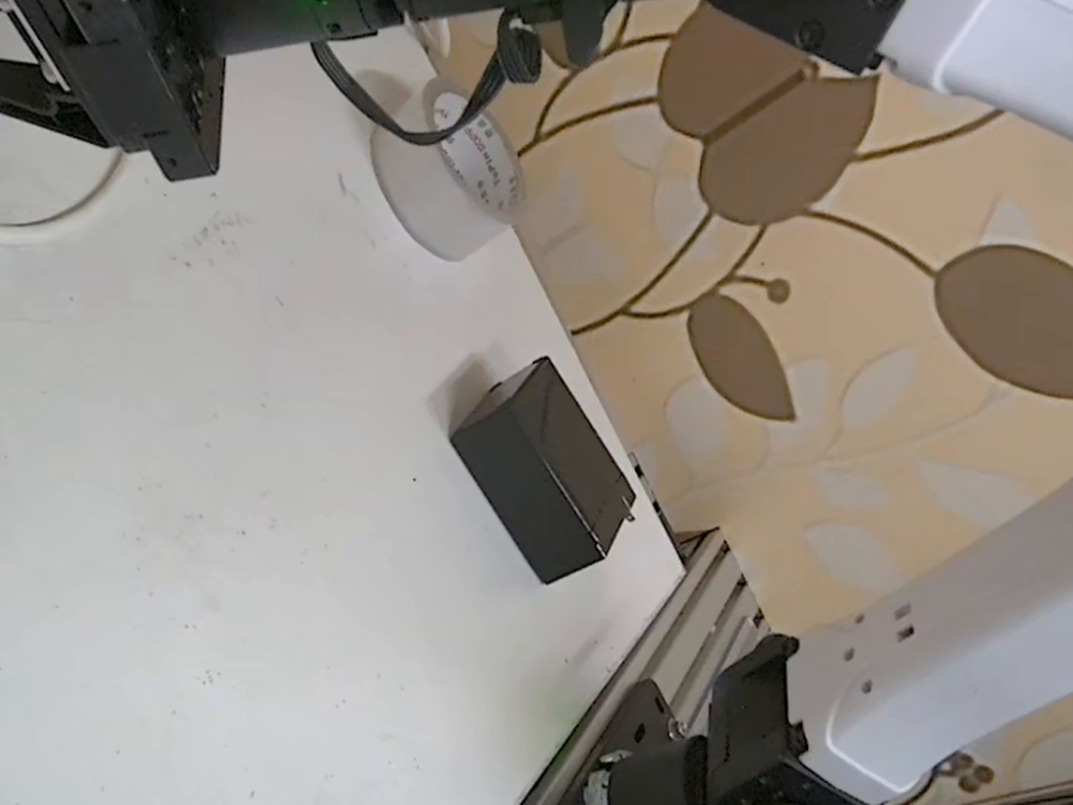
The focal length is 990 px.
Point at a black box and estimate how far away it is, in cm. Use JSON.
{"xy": [560, 493], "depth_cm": 54.3}
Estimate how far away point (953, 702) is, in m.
0.388
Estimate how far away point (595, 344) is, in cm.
79.3
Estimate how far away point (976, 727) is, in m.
0.391
